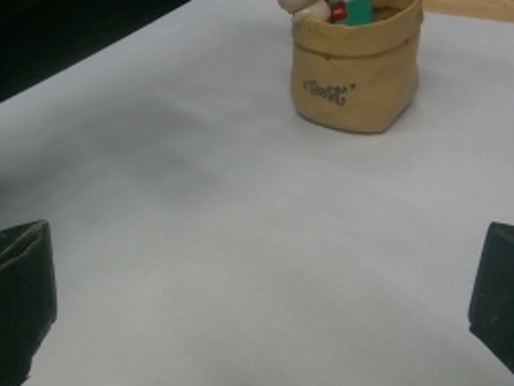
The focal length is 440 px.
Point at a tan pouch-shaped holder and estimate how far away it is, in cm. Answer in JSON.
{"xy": [352, 61], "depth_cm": 26.0}
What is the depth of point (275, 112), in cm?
34.1
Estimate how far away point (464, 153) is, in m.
0.262
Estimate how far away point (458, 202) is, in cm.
23.8
